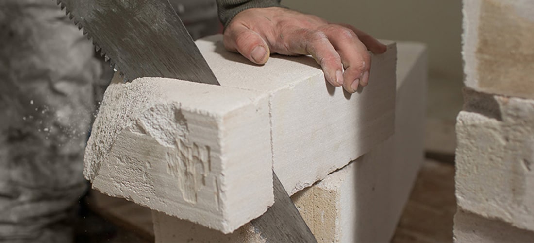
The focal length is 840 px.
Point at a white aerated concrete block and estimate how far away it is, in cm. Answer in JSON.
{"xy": [235, 135], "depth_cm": 74.4}
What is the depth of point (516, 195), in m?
0.730
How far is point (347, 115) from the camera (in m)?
0.882
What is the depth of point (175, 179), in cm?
78.6
